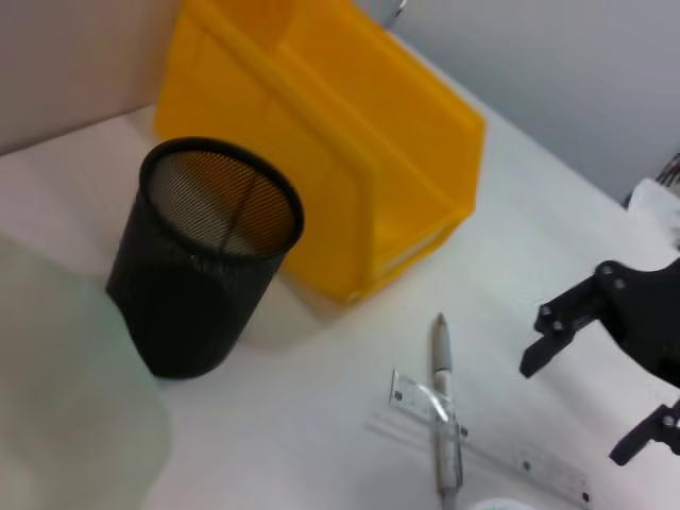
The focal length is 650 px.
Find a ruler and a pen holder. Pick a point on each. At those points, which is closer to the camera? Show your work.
Ruler: pixel (500, 458), depth ≈ 41.8 cm
Pen holder: pixel (207, 255), depth ≈ 29.1 cm
Depths: 29.1 < 41.8
Answer: pen holder
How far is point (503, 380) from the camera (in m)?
0.472
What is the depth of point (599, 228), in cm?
69.4
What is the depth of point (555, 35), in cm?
77.0
